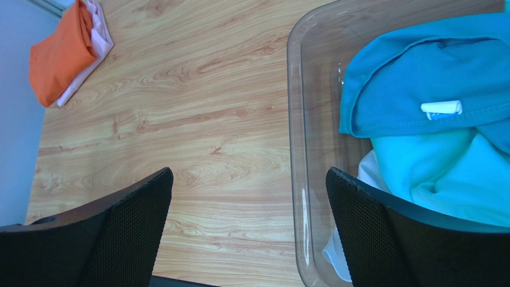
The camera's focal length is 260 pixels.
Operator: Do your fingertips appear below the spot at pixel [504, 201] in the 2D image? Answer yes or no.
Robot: no
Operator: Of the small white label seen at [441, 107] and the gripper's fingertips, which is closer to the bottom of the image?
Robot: the gripper's fingertips
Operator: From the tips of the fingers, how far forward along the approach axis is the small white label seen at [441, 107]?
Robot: ~79 mm
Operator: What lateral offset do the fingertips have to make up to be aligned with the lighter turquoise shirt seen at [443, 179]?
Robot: 163 mm right
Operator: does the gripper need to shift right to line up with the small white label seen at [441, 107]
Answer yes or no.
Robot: yes
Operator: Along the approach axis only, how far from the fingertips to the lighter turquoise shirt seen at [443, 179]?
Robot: ~32 mm
